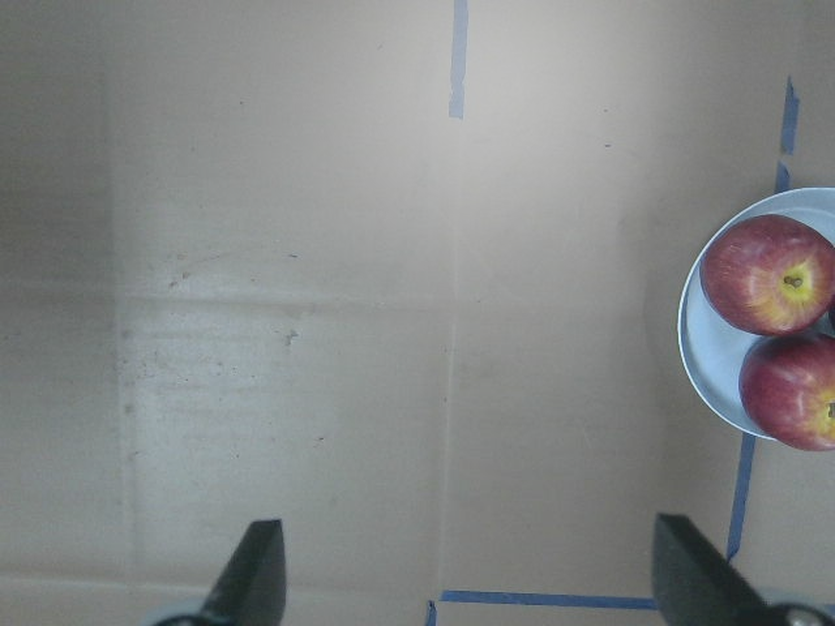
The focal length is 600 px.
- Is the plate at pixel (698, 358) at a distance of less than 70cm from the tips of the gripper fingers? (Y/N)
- Y
